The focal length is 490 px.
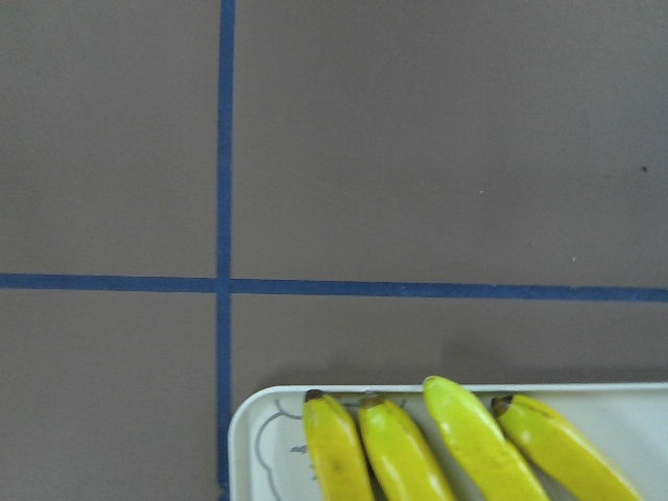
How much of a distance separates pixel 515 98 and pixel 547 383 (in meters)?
0.19

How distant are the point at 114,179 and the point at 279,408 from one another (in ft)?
0.62

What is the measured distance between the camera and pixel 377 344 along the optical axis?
0.33 meters

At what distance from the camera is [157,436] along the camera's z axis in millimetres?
322

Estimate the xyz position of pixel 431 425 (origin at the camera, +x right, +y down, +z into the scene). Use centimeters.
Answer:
(6.3, 11.2, 31.7)

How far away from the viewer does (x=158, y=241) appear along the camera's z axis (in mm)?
324

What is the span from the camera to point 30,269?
12.71 inches

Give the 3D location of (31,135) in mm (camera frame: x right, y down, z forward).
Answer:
(-203, -79, 324)

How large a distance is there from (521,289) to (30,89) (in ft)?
1.17

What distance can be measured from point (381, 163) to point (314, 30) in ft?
0.33

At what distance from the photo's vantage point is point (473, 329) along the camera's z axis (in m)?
0.33

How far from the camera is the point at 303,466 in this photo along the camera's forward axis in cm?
32.1

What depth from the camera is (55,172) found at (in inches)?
12.75

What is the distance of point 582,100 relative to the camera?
12.98 inches

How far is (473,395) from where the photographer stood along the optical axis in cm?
30.0

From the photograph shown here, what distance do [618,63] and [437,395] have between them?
0.838 ft

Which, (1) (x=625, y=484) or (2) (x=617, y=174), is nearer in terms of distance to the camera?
(1) (x=625, y=484)

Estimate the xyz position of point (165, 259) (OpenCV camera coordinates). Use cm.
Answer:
(-11.3, 0.4, 32.4)

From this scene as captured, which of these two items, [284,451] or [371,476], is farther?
[284,451]

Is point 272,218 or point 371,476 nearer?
point 371,476
